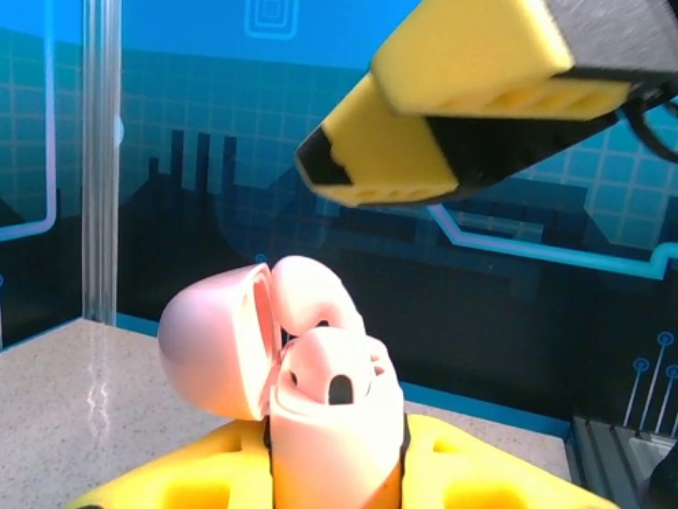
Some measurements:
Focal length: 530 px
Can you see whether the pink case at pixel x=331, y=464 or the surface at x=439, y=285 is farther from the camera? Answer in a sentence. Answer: Looking at the pink case at pixel x=331, y=464 and the surface at x=439, y=285, the one further back is the surface at x=439, y=285.
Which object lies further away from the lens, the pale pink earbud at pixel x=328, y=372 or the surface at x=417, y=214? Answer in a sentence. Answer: Between the pale pink earbud at pixel x=328, y=372 and the surface at x=417, y=214, the greater distance from the camera belongs to the surface at x=417, y=214.
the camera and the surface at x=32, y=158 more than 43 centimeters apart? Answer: Yes.
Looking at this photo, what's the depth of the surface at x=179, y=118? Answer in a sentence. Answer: The camera sees the surface at x=179, y=118 at a depth of 77.2 centimeters.
